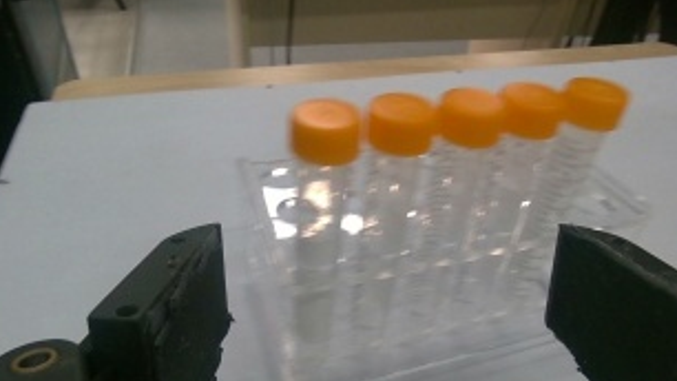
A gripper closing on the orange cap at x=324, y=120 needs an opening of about 1.9 cm.
